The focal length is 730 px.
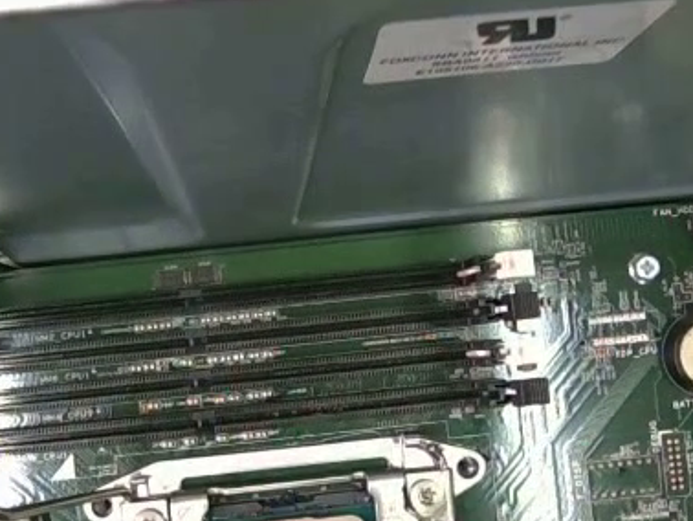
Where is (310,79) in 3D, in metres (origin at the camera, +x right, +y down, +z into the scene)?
(-0.004, -0.020, 0.084)

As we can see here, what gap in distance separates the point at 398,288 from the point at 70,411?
0.293ft

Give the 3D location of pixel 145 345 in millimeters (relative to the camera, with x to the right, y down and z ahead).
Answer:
(-51, 22, 180)

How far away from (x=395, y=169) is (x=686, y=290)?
0.107 metres

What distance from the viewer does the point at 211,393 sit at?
18.1 centimetres

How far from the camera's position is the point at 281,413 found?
0.182m

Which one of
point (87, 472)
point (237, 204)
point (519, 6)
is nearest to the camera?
point (519, 6)

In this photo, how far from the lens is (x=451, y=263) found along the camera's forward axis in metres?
0.191

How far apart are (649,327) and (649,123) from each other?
0.285 ft

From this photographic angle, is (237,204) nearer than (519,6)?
No

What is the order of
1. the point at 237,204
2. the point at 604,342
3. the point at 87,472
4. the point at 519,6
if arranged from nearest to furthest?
the point at 519,6 < the point at 237,204 < the point at 87,472 < the point at 604,342

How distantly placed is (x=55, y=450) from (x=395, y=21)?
0.481 ft

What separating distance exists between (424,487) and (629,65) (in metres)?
0.117

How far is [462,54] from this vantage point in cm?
8.5

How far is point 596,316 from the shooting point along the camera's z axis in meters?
0.197

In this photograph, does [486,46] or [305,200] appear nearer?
[486,46]

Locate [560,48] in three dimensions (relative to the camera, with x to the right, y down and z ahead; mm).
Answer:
(24, -24, 88)

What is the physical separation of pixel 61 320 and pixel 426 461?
0.327 ft

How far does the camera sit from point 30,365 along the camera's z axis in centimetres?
17.6

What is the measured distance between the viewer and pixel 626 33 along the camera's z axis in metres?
0.086

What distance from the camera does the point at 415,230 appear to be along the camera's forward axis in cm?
18.6

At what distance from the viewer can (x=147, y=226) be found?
154mm

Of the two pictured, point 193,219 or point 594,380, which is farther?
point 594,380
